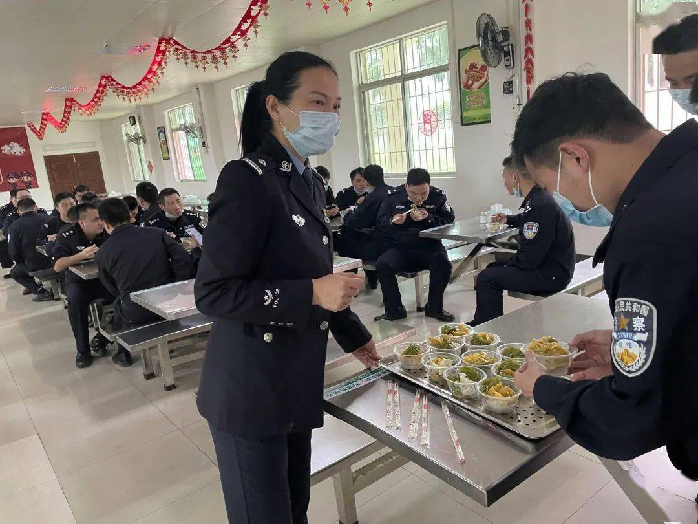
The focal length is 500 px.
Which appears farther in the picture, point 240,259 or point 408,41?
point 408,41

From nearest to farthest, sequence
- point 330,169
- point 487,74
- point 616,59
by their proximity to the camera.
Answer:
point 616,59 < point 487,74 < point 330,169

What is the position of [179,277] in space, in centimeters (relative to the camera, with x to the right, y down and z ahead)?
(-122, 11, 362)

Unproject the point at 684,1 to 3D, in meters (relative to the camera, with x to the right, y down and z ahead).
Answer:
(2.75, -2.13, 4.10)

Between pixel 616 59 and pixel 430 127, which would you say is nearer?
pixel 616 59

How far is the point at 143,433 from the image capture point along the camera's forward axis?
2904 millimetres

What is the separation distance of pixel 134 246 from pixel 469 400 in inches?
112

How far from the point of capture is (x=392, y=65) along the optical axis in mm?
7141

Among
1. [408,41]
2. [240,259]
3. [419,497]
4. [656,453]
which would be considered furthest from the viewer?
[408,41]

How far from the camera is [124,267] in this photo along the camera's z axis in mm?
3465

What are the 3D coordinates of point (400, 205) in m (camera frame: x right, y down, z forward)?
(0.46, -0.50, 4.45)

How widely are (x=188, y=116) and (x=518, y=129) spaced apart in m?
12.7

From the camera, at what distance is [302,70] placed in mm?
1261

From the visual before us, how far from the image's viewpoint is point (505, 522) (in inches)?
75.6

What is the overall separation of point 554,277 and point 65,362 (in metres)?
3.83

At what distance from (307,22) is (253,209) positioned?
6175mm

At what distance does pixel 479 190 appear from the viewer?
6121mm

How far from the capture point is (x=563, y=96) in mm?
918

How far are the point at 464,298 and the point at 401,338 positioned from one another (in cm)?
284

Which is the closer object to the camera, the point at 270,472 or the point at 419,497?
the point at 270,472

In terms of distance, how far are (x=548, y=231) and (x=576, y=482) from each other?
156 cm

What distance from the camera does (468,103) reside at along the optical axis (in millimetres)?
5934

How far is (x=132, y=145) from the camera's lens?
1590cm
